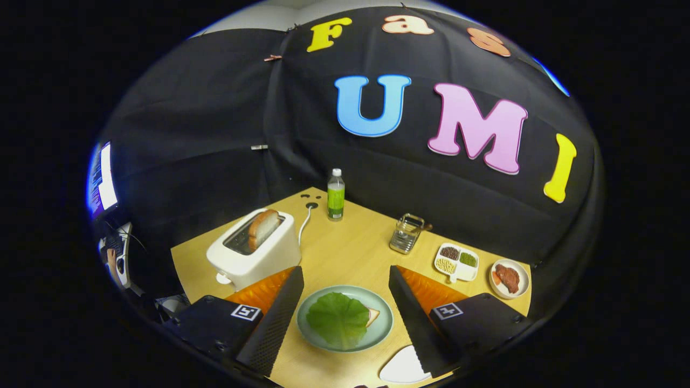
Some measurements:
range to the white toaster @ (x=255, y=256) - 27.1 centimeters
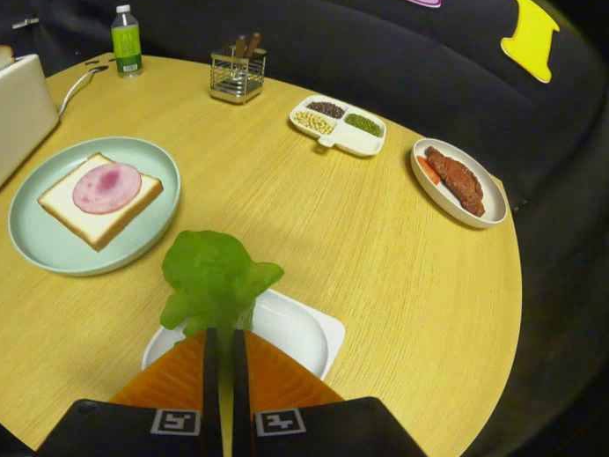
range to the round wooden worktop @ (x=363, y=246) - 31.6 centimeters
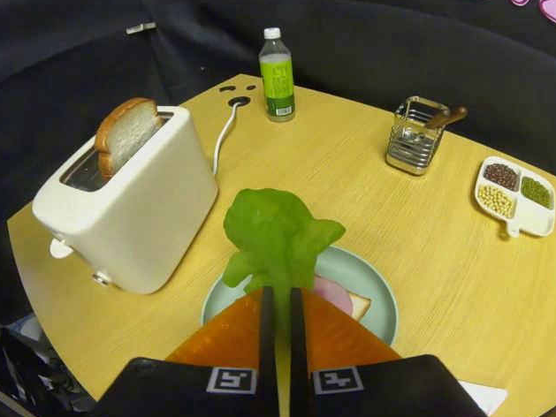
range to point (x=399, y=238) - 35.2 centimeters
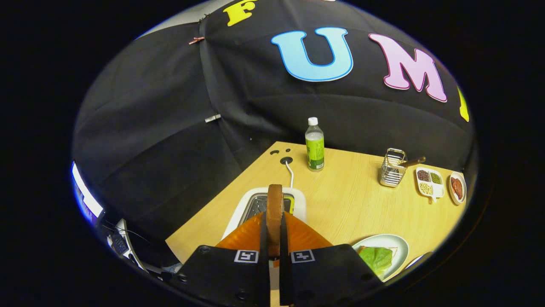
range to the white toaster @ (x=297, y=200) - 21.2 centimeters
